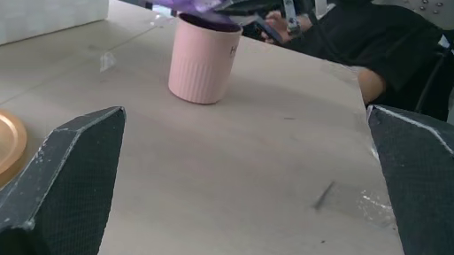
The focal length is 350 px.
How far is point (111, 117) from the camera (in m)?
0.089
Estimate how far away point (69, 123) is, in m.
0.079
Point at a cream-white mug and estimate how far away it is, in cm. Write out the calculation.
Position in the image: (203, 59)
Opposite edges: (172, 53), (231, 68)
Size in pixels = √((231 - 172)² + (68 - 53)²) = 61 px
Physical size ≈ 7.3 cm
Distance = focal length × physical size / size in pixels = 350 × 7.3 / 61 = 41.9 cm
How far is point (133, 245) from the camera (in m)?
0.234
